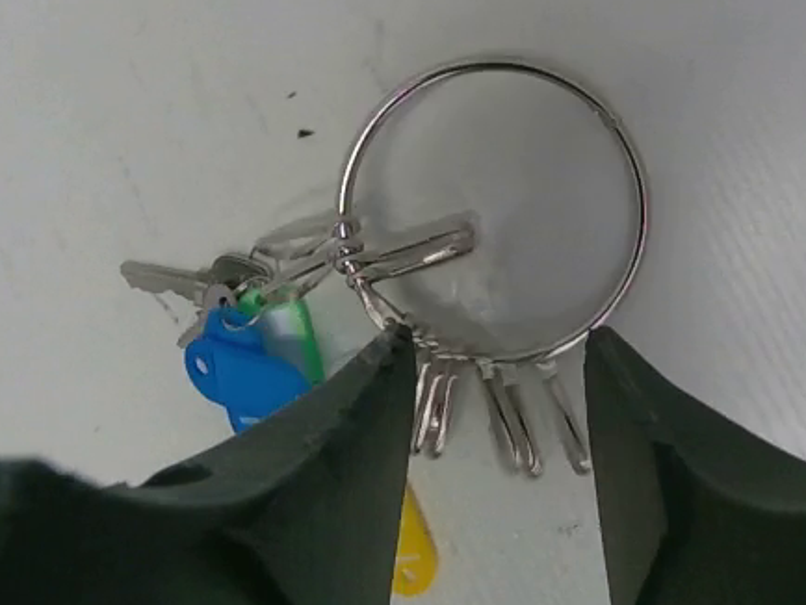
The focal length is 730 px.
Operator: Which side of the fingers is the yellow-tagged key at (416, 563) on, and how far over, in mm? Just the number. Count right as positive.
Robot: -26
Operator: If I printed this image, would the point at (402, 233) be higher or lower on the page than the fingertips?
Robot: higher
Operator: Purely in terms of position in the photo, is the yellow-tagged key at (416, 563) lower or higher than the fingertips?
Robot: lower
